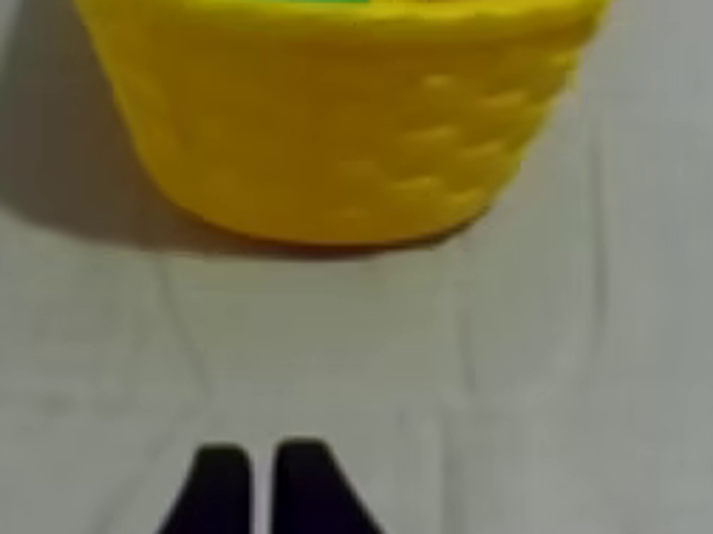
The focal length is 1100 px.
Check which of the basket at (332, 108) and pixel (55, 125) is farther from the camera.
Pixel (55, 125), I'd say.

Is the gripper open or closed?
Nearly closed, with a narrow gap

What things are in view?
Yellow basket, pale wrinkled surface, dark gripper tips

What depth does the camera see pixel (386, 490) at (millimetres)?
About 336 mm from the camera.

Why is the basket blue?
The basket is not blue; it is yellow.

